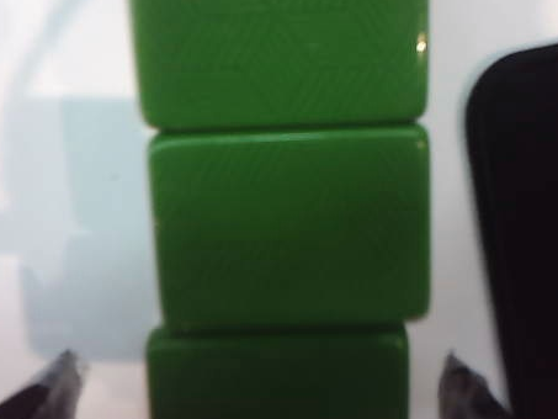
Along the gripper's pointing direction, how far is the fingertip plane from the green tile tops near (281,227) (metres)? 0.007 metres in the pointing direction.
